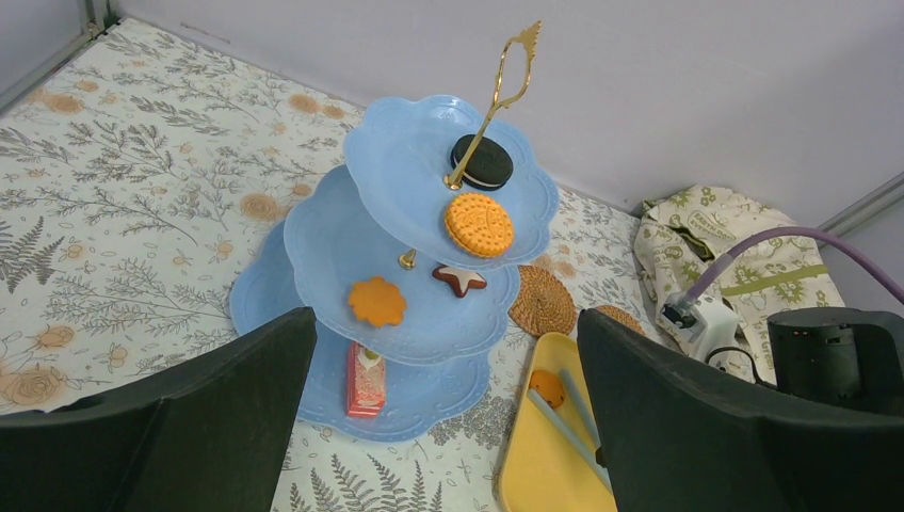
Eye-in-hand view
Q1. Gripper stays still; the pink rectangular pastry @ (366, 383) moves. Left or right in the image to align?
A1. right

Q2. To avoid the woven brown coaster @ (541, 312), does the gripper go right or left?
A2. left

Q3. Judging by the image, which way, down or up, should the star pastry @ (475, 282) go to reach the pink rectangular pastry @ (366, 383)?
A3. down

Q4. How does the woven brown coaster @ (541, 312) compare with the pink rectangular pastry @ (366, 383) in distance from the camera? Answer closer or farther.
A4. farther

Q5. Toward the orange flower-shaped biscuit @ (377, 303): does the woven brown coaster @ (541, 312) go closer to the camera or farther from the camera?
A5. closer

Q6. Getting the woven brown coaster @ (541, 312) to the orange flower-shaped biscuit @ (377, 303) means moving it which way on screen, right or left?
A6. left

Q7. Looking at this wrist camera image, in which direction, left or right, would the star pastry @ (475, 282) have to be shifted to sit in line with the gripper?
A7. left

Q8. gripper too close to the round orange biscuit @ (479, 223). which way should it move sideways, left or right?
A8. left

